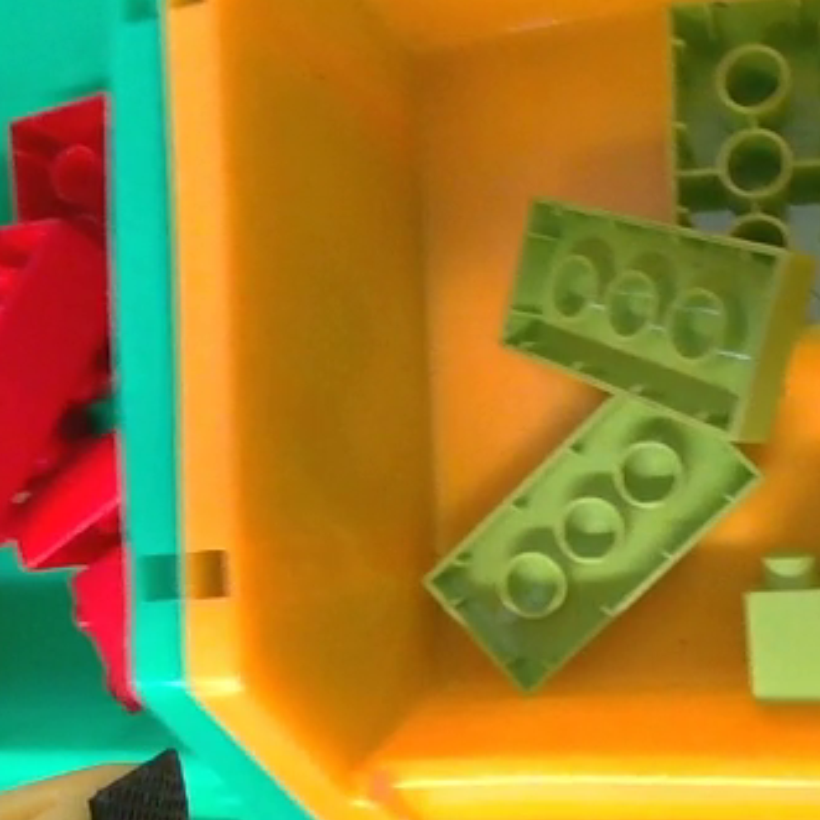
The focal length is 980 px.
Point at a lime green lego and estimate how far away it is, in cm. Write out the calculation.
Location: (682, 320)
Edges: (638, 394), (677, 228)
Size in pixels = sqrt((677 - 638)^2 + (394 - 228)^2) = 171 px
Physical size: about 3.1 cm
Depth = focal length * physical size / size in pixels = 980 * 3.1 / 171 = 17.8 cm
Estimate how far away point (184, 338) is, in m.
0.144
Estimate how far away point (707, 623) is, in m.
0.199
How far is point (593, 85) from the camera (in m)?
0.210
